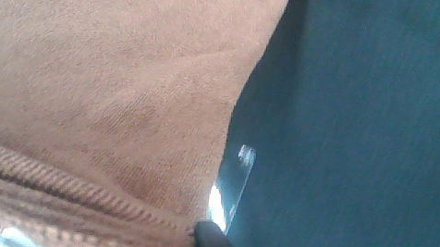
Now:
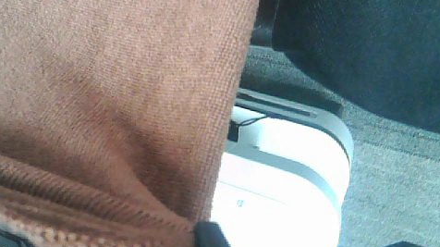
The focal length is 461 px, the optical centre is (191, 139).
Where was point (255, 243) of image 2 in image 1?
out of view
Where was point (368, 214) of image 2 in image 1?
out of view
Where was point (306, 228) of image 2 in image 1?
out of view
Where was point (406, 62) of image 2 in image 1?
out of view
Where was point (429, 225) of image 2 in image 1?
out of view
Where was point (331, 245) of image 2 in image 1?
out of view
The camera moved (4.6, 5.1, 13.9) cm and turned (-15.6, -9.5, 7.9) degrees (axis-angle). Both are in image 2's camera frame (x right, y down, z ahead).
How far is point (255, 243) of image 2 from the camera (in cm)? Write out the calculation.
Same point in image 1: out of view, so can't triangulate
Estimated depth ~ 50.3 cm
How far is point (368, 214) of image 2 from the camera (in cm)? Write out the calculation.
Same point in image 1: out of view, so can't triangulate
Estimated depth ~ 112.3 cm
